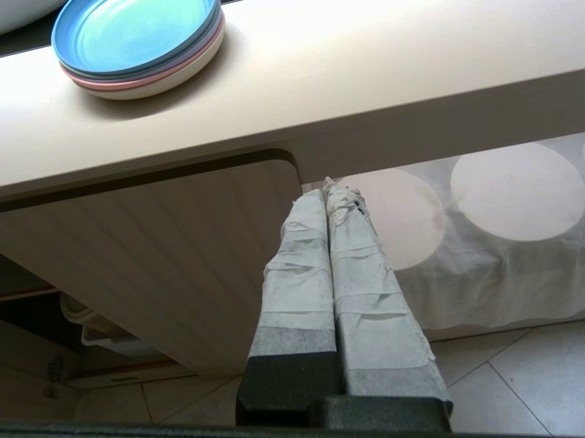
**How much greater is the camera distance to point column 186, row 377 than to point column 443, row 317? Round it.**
32 cm behind.

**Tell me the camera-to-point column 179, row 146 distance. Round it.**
About 39 cm from the camera.

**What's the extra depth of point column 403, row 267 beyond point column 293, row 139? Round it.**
Just about 31 cm.

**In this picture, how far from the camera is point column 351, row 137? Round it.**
Looks like 41 cm.

